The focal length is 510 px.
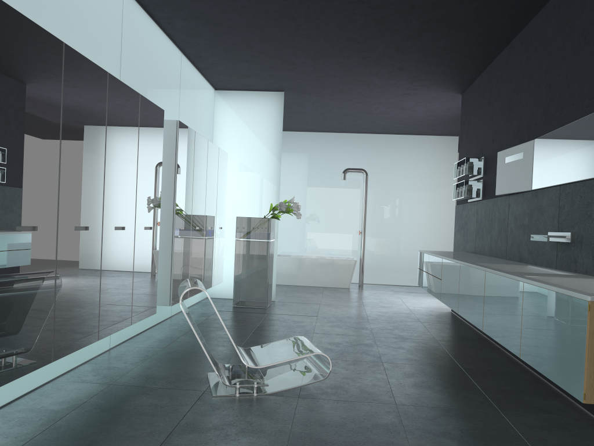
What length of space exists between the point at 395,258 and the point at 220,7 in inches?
333

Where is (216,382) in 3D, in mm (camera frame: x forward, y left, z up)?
(4378, 689, -1265)

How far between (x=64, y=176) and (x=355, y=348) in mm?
3709

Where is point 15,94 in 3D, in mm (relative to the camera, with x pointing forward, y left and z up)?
(3041, 1662, 823)

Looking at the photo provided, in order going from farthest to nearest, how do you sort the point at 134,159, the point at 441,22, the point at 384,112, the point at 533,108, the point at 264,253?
the point at 384,112 > the point at 264,253 > the point at 441,22 > the point at 533,108 > the point at 134,159

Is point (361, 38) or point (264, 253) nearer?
point (361, 38)

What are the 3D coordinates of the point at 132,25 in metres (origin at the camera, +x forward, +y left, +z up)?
(5.61, 1.79, 2.28)

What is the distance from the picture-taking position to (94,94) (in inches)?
158

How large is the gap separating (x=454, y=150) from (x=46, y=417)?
11.3 meters

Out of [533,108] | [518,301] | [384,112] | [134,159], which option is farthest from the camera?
[384,112]

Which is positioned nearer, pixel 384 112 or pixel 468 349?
pixel 468 349

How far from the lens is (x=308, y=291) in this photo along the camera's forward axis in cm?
1099

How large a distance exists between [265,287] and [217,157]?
88.5 inches

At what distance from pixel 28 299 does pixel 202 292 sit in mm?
5882

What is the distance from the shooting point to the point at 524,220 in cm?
562

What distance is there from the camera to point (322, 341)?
20.5ft

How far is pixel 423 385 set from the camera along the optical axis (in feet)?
15.1

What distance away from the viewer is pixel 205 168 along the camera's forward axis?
739 centimetres

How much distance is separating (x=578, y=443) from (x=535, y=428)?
0.30 m

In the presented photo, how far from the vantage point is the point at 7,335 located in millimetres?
3067

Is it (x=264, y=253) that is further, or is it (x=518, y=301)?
(x=264, y=253)

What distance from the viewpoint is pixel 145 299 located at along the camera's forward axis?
5270mm

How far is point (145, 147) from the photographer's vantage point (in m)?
5.10
